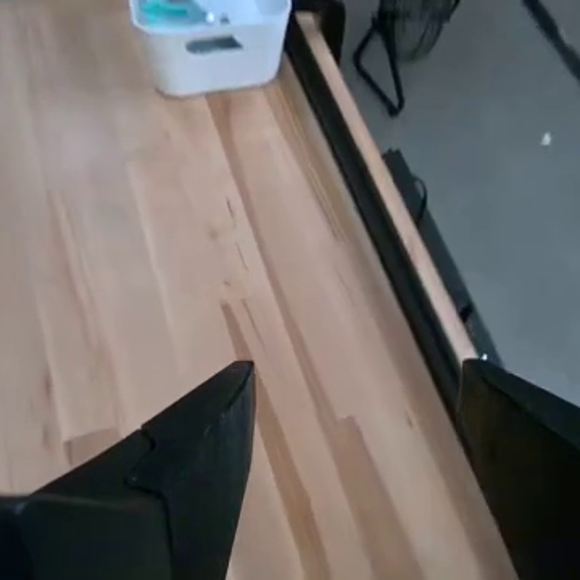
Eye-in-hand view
> Is the white bin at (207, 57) leftward or rightward of the gripper?
My answer: left.
> From what the wrist cam shows, up or down to be dead-on the white bin?
Nudge it up.
> What advance is still needed to bring the fingertips level with the white bin?
About 16.6 in along the axis.
